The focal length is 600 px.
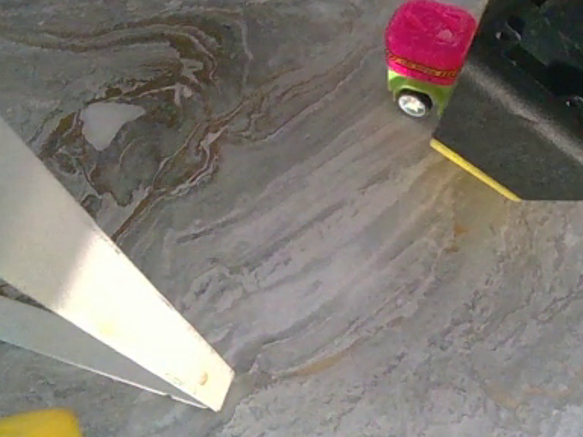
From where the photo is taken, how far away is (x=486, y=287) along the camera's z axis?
0.187m

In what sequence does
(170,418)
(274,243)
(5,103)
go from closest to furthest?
(170,418) < (274,243) < (5,103)

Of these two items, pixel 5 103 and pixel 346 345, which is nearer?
pixel 346 345

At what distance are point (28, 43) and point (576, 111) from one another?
7.71 inches

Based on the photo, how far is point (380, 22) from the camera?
0.234 meters

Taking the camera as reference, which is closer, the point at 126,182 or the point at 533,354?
the point at 533,354

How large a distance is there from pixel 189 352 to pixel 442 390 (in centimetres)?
8.4

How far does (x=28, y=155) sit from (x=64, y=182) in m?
0.154

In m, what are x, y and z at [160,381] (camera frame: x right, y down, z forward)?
(-0.037, 0.047, 0.177)

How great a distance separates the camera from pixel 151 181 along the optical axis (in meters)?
0.207

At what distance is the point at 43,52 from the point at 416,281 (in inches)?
6.32

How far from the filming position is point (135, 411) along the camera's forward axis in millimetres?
176

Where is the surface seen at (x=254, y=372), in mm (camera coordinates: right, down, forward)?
(-11, 46, 179)

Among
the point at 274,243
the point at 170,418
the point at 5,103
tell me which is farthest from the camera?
the point at 5,103

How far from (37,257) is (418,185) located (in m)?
0.152

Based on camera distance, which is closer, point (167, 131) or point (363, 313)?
point (363, 313)

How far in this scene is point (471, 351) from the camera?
7.03 inches

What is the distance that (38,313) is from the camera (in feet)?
0.617

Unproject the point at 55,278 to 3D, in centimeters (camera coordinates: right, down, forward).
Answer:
(-2.8, 0.7, 7.4)

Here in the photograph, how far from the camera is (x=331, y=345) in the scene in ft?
0.596

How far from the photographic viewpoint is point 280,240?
7.73 inches

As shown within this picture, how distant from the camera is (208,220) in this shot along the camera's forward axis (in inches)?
7.88

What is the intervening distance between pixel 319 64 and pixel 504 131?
0.097m
